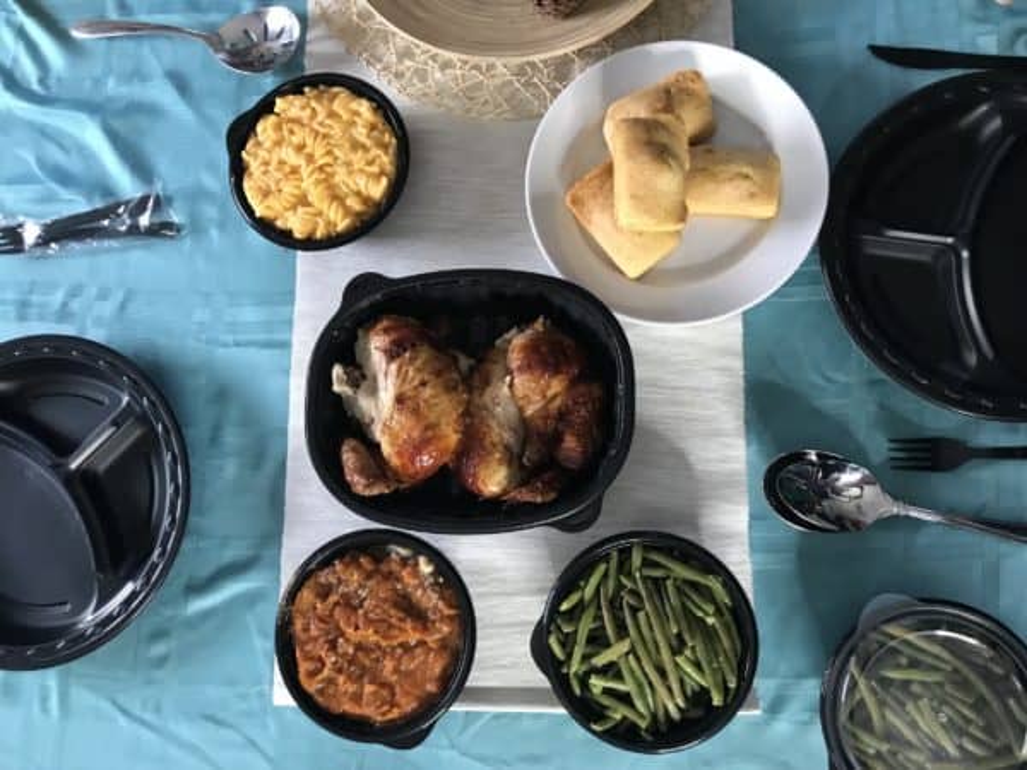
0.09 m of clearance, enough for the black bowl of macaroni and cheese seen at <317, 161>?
No.
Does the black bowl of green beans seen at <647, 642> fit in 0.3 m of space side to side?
Yes.
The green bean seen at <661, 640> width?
My estimate is 0.009 m.
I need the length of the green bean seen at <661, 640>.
Approximately 0.101 m.
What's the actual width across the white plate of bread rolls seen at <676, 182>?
It measures about 0.236 m.
